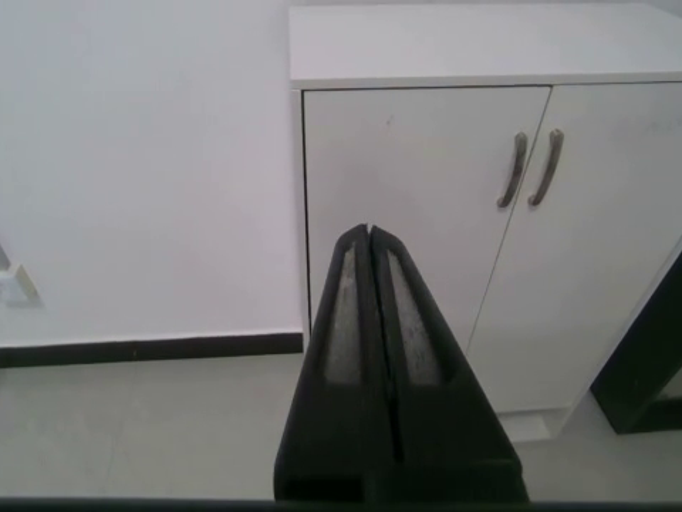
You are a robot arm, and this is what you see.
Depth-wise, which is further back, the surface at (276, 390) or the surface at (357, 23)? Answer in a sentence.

In this photo, of the surface at (276, 390) and the surface at (357, 23), the more distant one is the surface at (276, 390).

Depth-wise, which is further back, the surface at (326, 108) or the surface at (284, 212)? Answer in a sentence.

In this photo, of the surface at (326, 108) and the surface at (284, 212), the more distant one is the surface at (284, 212).

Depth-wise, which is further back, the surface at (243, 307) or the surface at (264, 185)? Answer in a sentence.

In this photo, of the surface at (243, 307) and the surface at (264, 185), the more distant one is the surface at (243, 307).

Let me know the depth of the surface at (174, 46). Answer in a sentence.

The range from the camera to the surface at (174, 46) is 591 mm.

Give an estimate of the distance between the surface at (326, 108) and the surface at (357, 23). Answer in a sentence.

The real-world distance between the surface at (326, 108) and the surface at (357, 23) is approximately 167 mm.

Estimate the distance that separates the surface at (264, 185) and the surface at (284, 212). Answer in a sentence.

A straight line from the surface at (264, 185) to the surface at (284, 212) would be 59 mm long.

